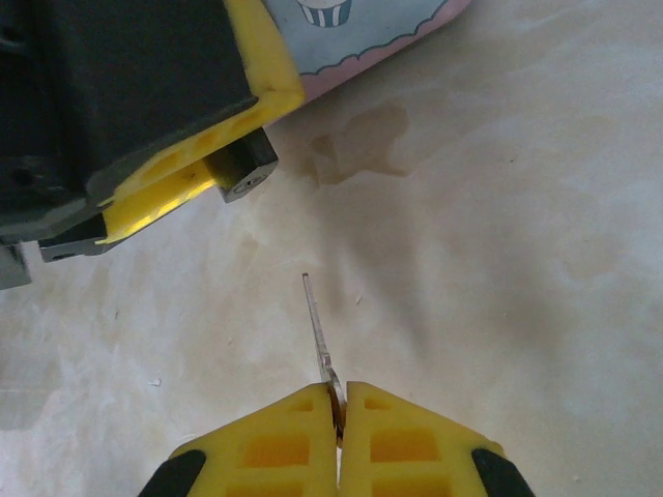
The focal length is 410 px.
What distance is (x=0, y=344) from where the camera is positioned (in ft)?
1.021

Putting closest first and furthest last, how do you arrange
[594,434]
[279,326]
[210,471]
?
[210,471] < [594,434] < [279,326]

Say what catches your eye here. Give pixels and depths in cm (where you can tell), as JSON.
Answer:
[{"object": "small grey padlock", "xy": [247, 173], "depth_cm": 11.3}, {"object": "tin", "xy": [363, 26]}, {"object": "key", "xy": [319, 331]}]

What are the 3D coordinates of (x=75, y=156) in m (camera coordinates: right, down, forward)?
(-0.045, -0.017, 0.071)

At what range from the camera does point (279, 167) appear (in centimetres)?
16.2

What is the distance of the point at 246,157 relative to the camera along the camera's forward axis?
0.364 feet

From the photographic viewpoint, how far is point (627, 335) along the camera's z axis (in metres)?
0.081

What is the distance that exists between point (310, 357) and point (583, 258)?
0.261ft

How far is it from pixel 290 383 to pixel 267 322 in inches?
0.93

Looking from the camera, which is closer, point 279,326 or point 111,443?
point 279,326

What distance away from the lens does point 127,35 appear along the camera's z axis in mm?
73

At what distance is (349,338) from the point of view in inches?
4.75

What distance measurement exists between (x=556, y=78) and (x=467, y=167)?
0.030 m

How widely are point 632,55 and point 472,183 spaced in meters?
0.045

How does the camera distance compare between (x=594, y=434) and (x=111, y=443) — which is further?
(x=111, y=443)

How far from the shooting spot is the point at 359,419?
0.240 ft

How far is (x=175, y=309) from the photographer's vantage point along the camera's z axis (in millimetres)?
179

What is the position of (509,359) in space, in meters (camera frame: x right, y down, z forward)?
(0.041, 0.024, 0.093)
